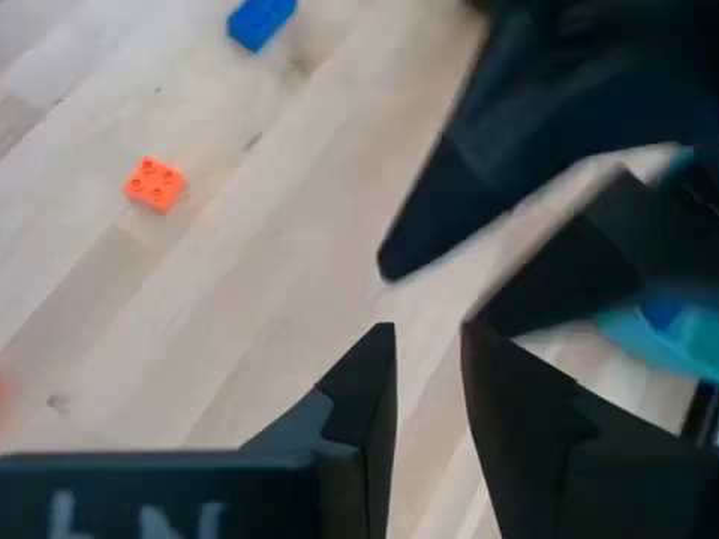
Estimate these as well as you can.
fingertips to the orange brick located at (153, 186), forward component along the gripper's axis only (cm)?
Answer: 27.6 centimetres
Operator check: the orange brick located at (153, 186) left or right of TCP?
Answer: Left
